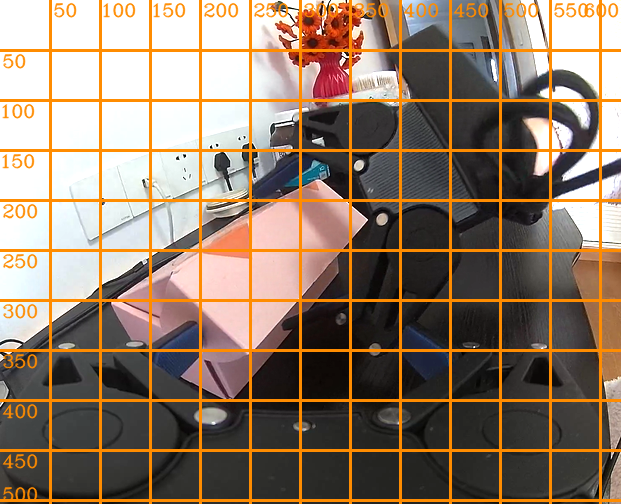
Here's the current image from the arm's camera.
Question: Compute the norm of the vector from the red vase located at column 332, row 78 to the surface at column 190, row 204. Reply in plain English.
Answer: Measured point to point, the red vase located at column 332, row 78 and the surface at column 190, row 204 are 475 mm apart.

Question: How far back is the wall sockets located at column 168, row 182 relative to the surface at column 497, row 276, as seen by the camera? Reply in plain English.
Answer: Behind the surface at column 497, row 276, at a greater camera distance, sits the wall sockets located at column 168, row 182, by 241 mm.

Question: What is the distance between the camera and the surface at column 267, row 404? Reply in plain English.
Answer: The surface at column 267, row 404 sits 180 mm from the camera.

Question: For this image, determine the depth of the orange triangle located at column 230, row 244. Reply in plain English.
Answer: The orange triangle located at column 230, row 244 appears at a camera distance of 170 mm.

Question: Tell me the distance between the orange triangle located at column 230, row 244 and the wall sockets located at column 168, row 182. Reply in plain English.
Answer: The segment joining the orange triangle located at column 230, row 244 and the wall sockets located at column 168, row 182 has a length of 395 mm.

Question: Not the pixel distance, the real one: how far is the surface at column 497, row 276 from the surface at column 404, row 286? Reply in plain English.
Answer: Between the surface at column 497, row 276 and the surface at column 404, row 286, the distance is 151 mm.

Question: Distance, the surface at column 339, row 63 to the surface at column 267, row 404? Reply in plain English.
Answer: The surface at column 339, row 63 and the surface at column 267, row 404 are 801 mm apart.

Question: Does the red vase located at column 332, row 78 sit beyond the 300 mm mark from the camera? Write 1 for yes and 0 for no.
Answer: 1

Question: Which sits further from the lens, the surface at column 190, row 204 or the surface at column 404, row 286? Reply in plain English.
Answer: Of the surface at column 404, row 286 and the surface at column 190, row 204, the one with the larger depth is the surface at column 190, row 204.

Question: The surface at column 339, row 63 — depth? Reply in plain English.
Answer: The depth at the surface at column 339, row 63 is 712 mm.

